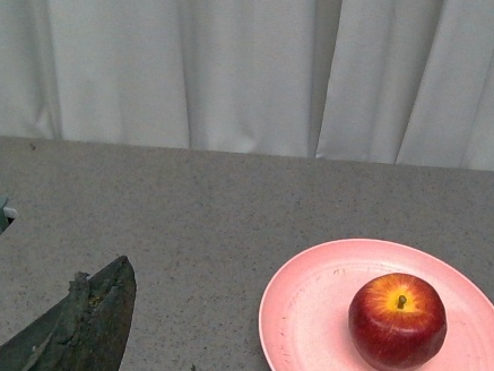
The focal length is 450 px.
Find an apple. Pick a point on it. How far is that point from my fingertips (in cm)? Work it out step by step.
Where the fingertips would meet: pixel (321, 271), depth ≈ 10.2 cm
Apple: pixel (396, 317), depth ≈ 35.8 cm
Ahead = object depth − fingertip depth = 35.8 − 10.2 = 25.6 cm
Right of the fingertips ≈ 8.5 cm
Down from the fingertips ≈ 8.4 cm
Total distance = √(ahead² + right² + down²) = √(25.6² + 8.5² + 8.4²) = 28.3 cm
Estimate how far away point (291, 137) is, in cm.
69.6
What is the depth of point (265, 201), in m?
0.61
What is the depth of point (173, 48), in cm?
63.6
